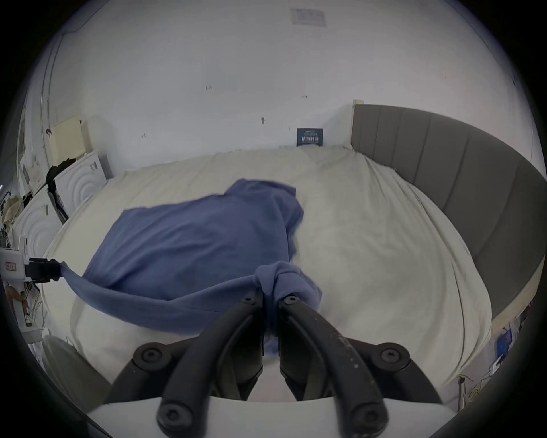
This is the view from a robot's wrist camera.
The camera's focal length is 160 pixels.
Pixel <153, 166> — depth? approx. 93.8 centimeters
does the camera sit more than 200 centimeters from pixel <202, 158>
Answer yes or no. no
For this image, determine the depth of pixel <395, 321>. approx. 17.0 centimeters
Please tell me the depth of pixel <194, 241> as seen from the camera. approx. 32.8 centimeters
what's the real distance pixel <165, 269> to pixel <194, 241> approx. 8.9 centimeters
